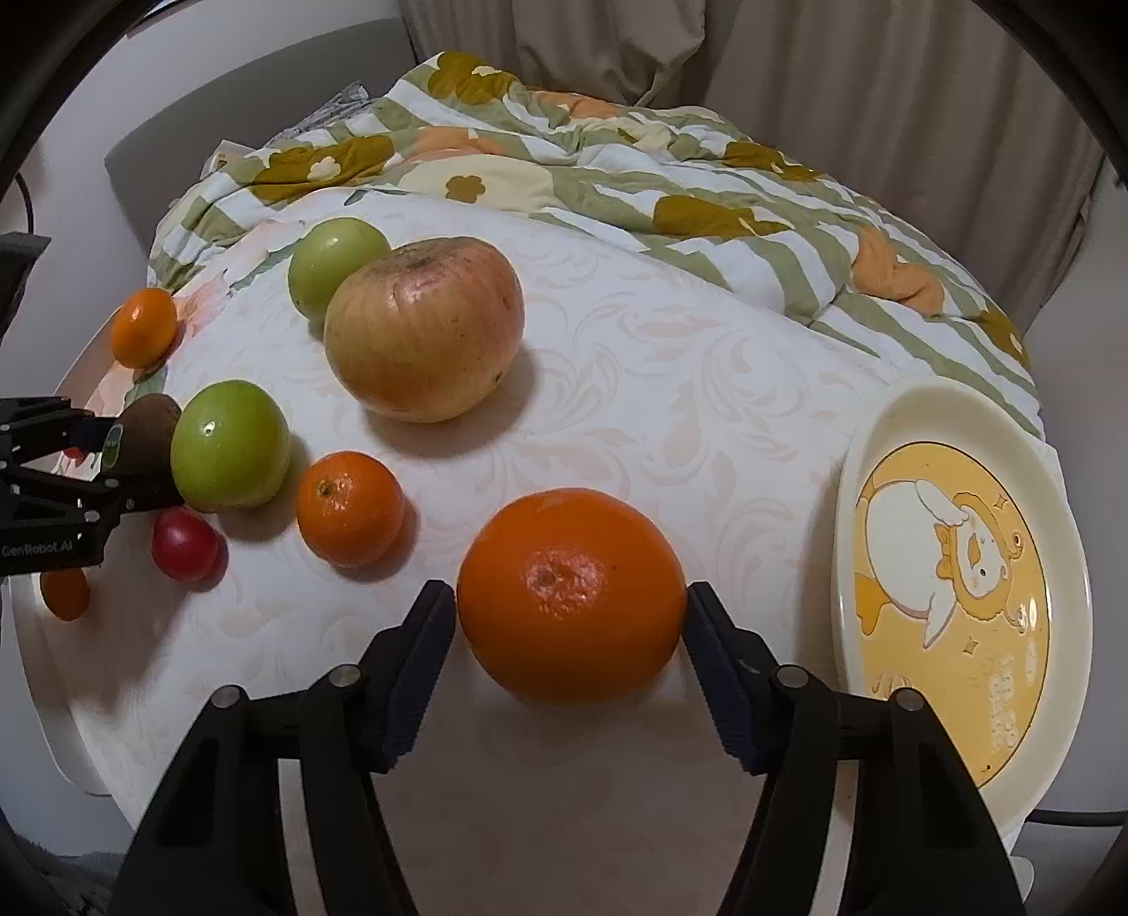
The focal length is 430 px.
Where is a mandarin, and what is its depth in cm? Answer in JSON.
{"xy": [569, 583], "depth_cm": 9.2}
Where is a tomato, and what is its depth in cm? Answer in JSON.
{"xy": [197, 545], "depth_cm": 12.0}
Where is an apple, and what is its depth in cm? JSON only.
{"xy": [229, 456], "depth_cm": 11.2}
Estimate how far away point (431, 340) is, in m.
0.117
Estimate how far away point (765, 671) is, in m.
0.073
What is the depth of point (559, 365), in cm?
17.6
